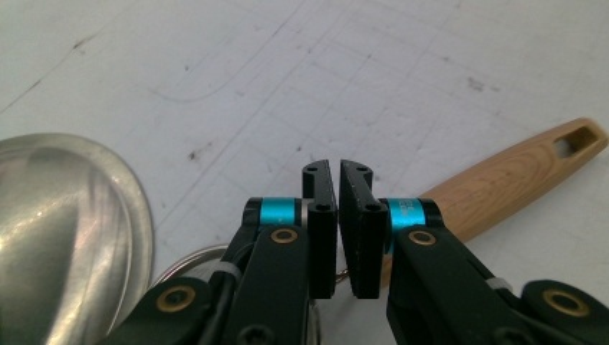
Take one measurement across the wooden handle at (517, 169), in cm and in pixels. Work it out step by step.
Actual span: about 2.2 cm
Edge pixels: (506, 150), (534, 200)
Span in pixels = sqrt((534 - 506)^2 + (200 - 150)^2) = 57 px
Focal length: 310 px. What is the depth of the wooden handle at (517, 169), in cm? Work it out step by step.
Depth = focal length * actual span / span in pixels = 310 * 2.2 / 57 = 12.0 cm
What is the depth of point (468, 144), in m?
0.143
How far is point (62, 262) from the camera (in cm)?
13.1
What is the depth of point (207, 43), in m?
0.184
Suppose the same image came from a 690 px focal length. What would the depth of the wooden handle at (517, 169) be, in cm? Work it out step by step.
Depth = focal length * actual span / span in pixels = 690 * 2.2 / 57 = 26.6 cm
